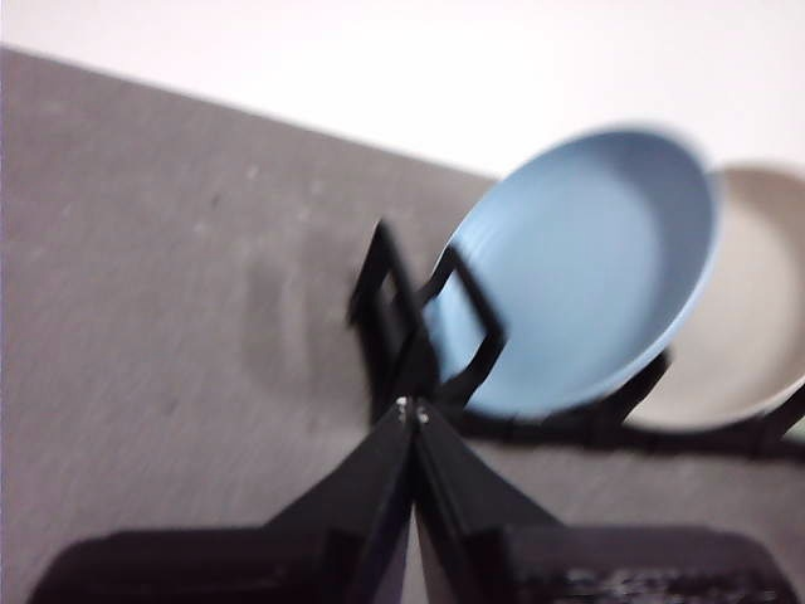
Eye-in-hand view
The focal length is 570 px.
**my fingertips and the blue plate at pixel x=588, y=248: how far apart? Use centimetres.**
27.5 centimeters

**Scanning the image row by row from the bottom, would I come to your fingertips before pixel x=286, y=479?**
no

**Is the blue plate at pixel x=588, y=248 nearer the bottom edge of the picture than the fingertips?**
no

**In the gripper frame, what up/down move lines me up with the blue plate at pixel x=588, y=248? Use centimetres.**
2.6 centimeters down

